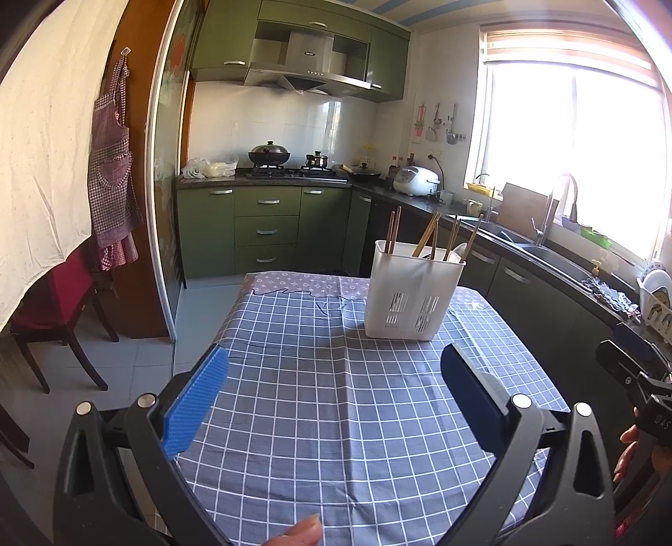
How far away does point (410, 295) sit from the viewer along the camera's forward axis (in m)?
0.394

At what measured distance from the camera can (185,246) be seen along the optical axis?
1582mm

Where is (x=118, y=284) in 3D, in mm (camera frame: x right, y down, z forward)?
(-1143, 49, 1020)

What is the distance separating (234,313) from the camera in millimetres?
457

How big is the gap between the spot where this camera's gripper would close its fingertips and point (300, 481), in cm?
19.4

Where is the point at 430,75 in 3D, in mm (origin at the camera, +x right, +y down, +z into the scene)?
(805, -1667, 1568)

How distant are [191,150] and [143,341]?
4.945 ft

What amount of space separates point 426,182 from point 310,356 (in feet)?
5.330

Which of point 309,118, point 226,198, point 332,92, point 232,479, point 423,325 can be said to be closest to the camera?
point 232,479

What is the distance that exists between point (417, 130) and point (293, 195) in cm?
119.6

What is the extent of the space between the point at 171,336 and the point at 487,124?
245.3cm

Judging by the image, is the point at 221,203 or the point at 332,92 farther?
the point at 332,92

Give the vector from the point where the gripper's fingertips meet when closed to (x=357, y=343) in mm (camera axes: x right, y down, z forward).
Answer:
(39, 78, 289)

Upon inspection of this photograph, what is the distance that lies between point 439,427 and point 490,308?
41.2 cm

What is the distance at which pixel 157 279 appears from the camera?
41.30 inches

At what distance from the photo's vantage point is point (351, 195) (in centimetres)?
190.8

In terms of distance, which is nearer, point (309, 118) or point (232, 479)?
point (232, 479)

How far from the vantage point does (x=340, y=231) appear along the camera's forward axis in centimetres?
203.3

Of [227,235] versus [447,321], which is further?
[227,235]

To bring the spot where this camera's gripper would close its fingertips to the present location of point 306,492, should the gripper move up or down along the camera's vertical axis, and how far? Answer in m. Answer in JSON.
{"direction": "down", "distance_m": 0.183}

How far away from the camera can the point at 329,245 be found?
2055mm

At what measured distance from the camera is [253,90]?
1.682 m

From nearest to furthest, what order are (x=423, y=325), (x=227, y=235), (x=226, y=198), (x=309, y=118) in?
(x=423, y=325) → (x=226, y=198) → (x=227, y=235) → (x=309, y=118)

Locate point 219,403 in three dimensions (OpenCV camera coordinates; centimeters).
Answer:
(-14.5, 16.2, 27.4)

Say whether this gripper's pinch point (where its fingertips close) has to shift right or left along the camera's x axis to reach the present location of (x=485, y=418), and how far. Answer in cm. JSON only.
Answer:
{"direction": "right", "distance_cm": 5.1}

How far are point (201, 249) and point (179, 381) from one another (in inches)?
71.33

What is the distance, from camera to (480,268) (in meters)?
0.968
